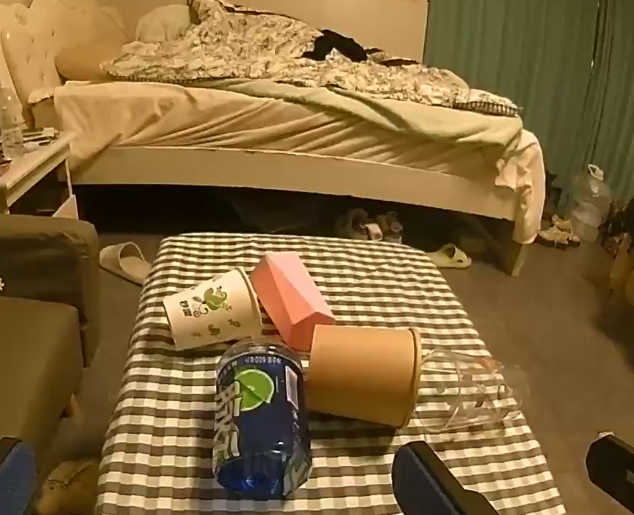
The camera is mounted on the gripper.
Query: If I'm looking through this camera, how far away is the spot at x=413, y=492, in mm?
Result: Around 96mm
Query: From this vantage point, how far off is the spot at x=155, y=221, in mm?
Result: Around 1635mm
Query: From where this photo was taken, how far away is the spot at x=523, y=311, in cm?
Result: Around 158.6cm
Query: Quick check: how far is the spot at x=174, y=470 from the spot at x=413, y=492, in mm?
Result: Around 249mm
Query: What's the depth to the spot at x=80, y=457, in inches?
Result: Around 28.5in
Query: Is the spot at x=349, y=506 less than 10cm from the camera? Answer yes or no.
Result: No
